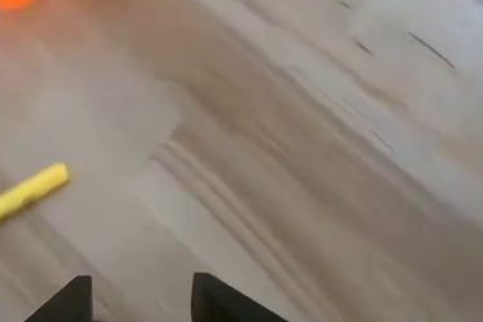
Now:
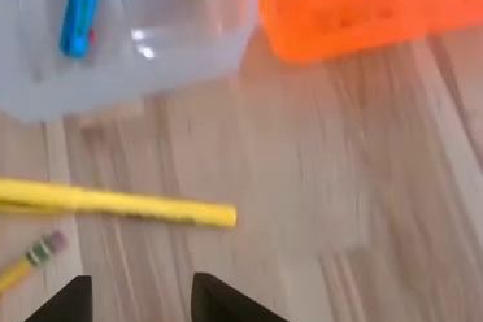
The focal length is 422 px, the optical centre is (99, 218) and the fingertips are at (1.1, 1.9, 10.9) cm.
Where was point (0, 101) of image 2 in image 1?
out of view
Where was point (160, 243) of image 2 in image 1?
[24, 235]
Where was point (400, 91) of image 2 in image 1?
out of view
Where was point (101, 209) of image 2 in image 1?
out of view
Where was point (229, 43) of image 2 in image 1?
out of view
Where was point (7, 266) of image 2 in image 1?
out of view
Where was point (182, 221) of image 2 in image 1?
[25, 205]
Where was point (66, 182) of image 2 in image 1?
out of view
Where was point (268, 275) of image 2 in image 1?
[123, 202]
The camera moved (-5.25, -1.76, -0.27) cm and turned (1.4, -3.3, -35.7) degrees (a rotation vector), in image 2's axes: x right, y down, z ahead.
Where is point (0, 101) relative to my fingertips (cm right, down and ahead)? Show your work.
In image 1: out of view, so can't triangulate
Estimated depth ~ 19.9 cm
Right of the camera = (x - centre x) * depth / focal length = (0 - 99) * 19.9 / 422 = -4.7 cm
Down from the camera = (y - centre y) * depth / focal length = (101 - 218) * 19.9 / 422 = -5.5 cm
Offset = (right, down, depth) - fingertips = (-4.7, -5.5, 19.9) - (1.1, 1.9, 10.9) = (-5.8, -7.4, 9.0) cm
Would closing now pinch that exact spot? no
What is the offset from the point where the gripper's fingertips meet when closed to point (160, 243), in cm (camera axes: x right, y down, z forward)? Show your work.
In image 1: (24, 235)
Lens distortion: small
With the camera's turn undone = (24, 235) rotated by (-1.4, 3.3, 35.7) degrees = (48, 205)
Disparity in x = 48 - 160 = -112 px
Pixels from centre = 48 - 99 = -51 px
Depth = (focal length * move right - pixels from centre * move ahead) / disparity = (422 * (-5.25) - (-51) * (-0.27)) / (-112) = (-2215.5 - 13.77) / (-112) = -2229.27 / (-112) = 19.9 cm
Right of the camera = (x - centre x) * depth / focal length = (160 - 99) * 19.9 / 422 = 2.9 cm
Down from the camera = (y - centre y) * depth / focal length = (243 - 218) * 19.9 / 422 = 1.2 cm
Offset = (right, down, depth) - fingertips = (2.9, 1.2, 19.9) - (1.1, 1.9, 10.9) = (1.8, -0.7, 9.0) cm
Would closing now pinch that exact spot? no
